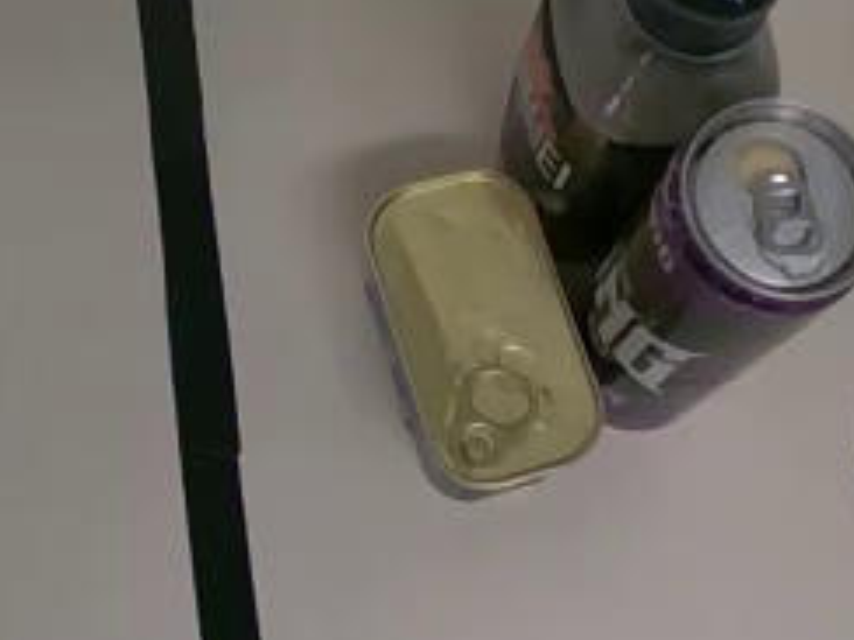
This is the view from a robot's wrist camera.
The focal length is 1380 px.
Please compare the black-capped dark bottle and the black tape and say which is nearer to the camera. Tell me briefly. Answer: Going with the black-capped dark bottle.
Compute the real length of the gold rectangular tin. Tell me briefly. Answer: Somewhere around 0.102 m.
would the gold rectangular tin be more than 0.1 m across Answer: No
